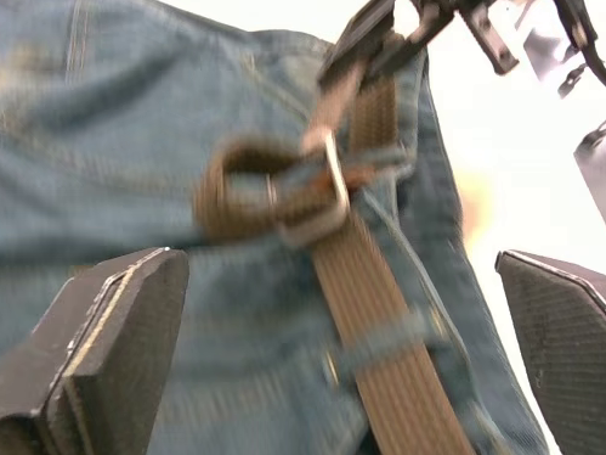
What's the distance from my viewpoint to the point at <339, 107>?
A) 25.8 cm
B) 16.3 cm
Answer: A
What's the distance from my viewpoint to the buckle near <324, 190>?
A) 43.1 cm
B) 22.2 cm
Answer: B
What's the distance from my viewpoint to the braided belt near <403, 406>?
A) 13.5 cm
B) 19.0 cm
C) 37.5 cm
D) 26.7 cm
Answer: B
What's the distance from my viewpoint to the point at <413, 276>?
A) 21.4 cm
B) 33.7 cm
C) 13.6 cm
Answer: A
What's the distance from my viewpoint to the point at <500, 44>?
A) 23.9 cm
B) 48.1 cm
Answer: A
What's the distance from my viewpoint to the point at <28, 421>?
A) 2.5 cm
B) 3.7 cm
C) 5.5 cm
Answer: C
